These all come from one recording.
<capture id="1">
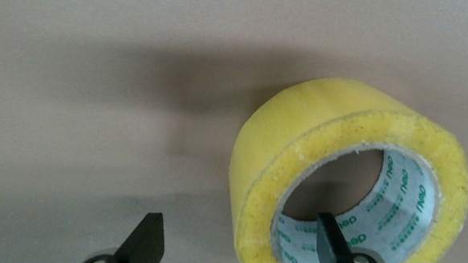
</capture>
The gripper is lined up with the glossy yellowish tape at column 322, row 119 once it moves 3 cm to the right and 6 cm up.
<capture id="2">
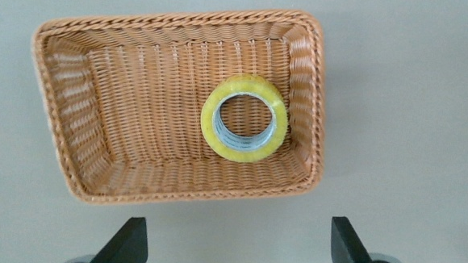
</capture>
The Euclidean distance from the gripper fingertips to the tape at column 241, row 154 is 25 cm.
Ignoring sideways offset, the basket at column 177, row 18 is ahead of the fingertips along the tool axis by 21 cm.
